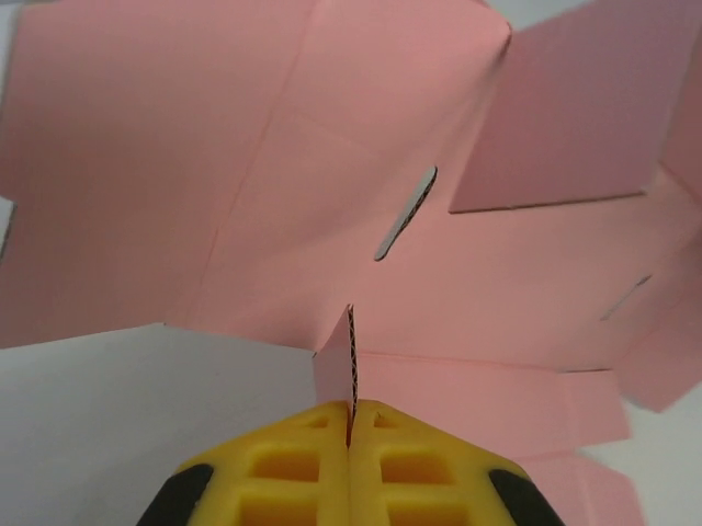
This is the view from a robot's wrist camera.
1. what's the real distance the spot at pixel <592, 427> to the spot at pixel <292, 476>
A) 14 centimetres B) 22 centimetres
B
2. If I'm looking through this camera, how far away is the spot at pixel <455, 490>?
A) 11 centimetres B) 3 centimetres C) 6 centimetres
C
3. Along the viewing direction, how far away is the spot at pixel <657, 429>?
A) 16 centimetres B) 24 centimetres
B
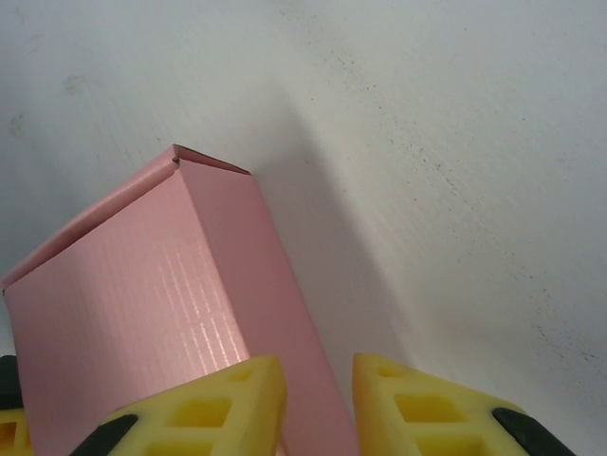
4. what's the real distance the spot at pixel <139, 222> to the spot at pixel <306, 440>
A) 12 centimetres B) 7 centimetres
B
5. If I'm looking through this camera, how far away is the spot at pixel <320, 118>?
A) 13 centimetres B) 21 centimetres C) 36 centimetres D) 62 centimetres
A
6. Along the viewing direction, how far away is the spot at pixel <442, 211>?
A) 4 centimetres B) 3 centimetres C) 7 centimetres D) 11 centimetres
D
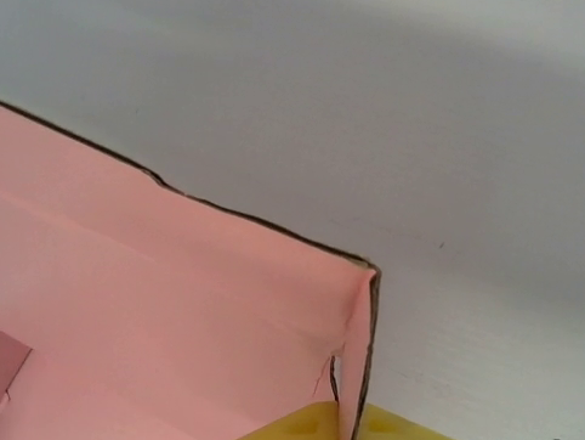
7. what's the real distance the spot at pixel <255, 133> to the spot at pixel <447, 212>
A) 11 centimetres B) 7 centimetres
A
8. If I'm looking through this camera, how far away is the spot at pixel <255, 133>?
A) 15 centimetres B) 5 centimetres C) 26 centimetres D) 8 centimetres
C
9. Along the viewing direction, how far away is the spot at pixel <403, 210>?
A) 22 centimetres B) 12 centimetres
A
